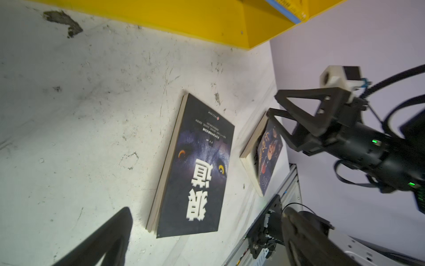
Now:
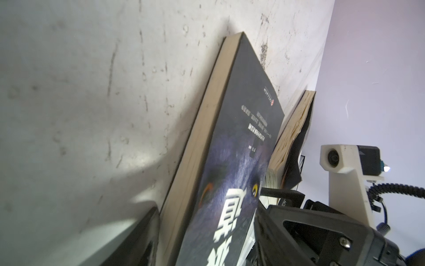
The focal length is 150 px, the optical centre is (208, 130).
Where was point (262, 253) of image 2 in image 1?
on the gripper
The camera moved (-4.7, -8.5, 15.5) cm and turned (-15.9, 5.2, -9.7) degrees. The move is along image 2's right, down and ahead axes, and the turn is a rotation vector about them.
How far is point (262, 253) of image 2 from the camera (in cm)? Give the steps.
Match in image 1: it moves with the camera, so can't triangulate
Depth by eye ≈ 8.6 cm
